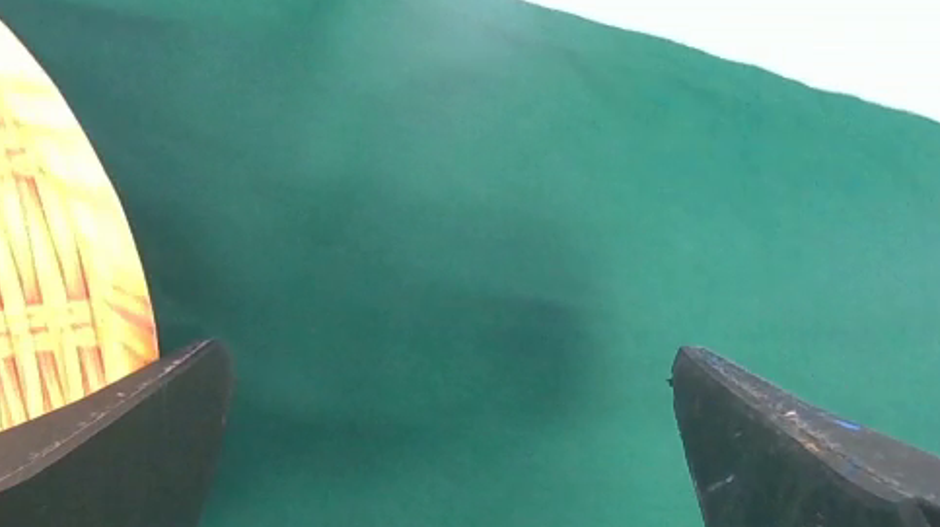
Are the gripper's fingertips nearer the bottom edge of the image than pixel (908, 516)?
no
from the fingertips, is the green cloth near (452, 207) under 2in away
yes
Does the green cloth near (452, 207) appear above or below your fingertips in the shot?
above
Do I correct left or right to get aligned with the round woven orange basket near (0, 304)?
left
